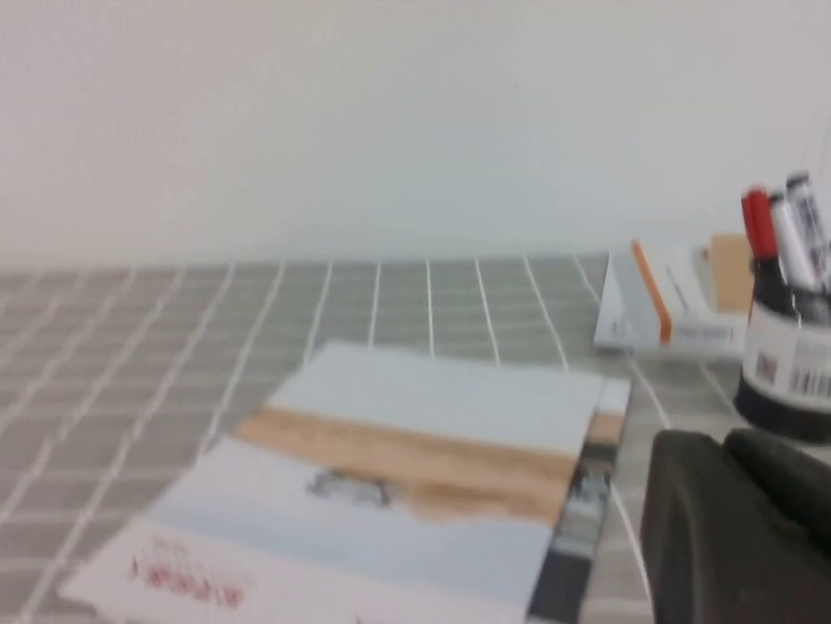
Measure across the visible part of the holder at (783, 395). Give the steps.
True size ≈ 9.1 cm
Opposite edges: (782, 278), (782, 434)
Size in the image = 434 - 278 = 156 px
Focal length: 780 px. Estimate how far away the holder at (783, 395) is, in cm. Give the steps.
Distance from the camera = focal length · true size / size in the image = 780 · 9.1 / 156 = 45.5 cm
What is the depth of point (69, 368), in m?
0.601
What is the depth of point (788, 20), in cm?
66.9
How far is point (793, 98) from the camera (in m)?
0.700
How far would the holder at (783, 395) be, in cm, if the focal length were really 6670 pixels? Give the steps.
Distance from the camera = focal length · true size / size in the image = 6670 · 9.1 / 156 = 389.1 cm
